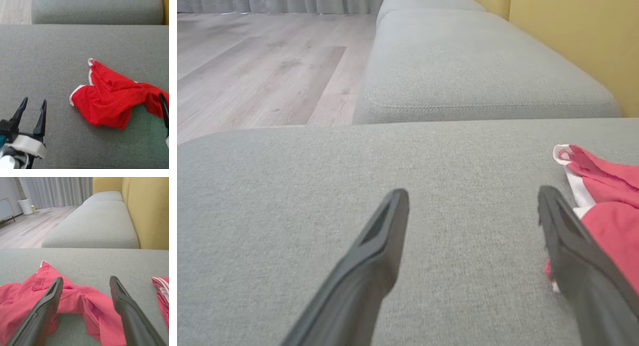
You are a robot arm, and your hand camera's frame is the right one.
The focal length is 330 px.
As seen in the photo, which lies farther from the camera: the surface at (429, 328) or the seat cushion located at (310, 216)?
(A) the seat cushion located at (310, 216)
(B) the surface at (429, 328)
A
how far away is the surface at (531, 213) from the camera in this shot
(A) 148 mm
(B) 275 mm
B
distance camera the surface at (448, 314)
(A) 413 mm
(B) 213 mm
B
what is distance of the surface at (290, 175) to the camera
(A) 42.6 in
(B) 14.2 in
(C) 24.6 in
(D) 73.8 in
B
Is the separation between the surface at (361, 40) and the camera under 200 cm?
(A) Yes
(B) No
B
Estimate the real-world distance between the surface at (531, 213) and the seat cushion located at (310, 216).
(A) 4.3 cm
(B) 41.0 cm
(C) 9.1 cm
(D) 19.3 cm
D
